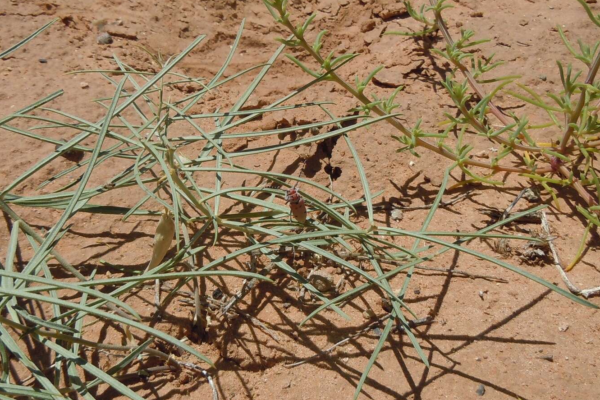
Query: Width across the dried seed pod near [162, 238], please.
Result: 9 mm, roughly.
